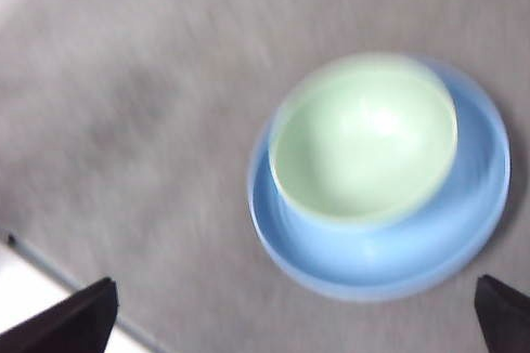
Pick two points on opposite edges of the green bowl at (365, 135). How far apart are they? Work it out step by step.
True size ~ 13.4 cm
Opposite edges: (270, 139), (456, 139)
Size in pixels = 456 - 270 = 186 px
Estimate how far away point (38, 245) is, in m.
0.501
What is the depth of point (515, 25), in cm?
39.6
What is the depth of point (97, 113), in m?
0.546
